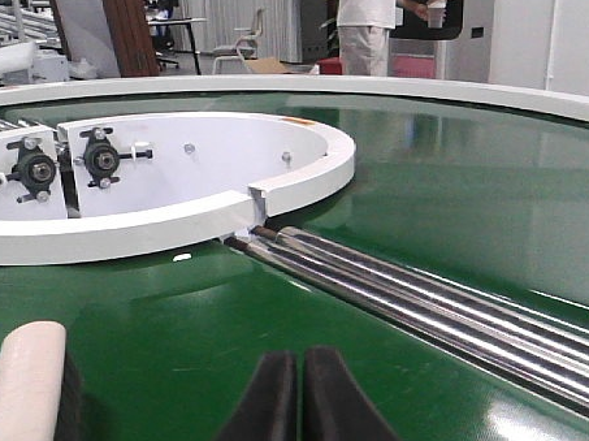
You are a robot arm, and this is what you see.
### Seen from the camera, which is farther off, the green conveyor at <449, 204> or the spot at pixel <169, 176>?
the spot at pixel <169, 176>

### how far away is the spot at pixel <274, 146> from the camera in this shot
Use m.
1.104 meters

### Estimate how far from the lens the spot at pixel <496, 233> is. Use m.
0.691 meters

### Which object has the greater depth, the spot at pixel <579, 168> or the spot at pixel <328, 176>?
the spot at pixel <579, 168>

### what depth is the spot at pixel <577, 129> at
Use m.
1.133 meters

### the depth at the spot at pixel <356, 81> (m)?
1.601 meters

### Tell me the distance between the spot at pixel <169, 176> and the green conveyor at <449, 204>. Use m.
0.571 meters

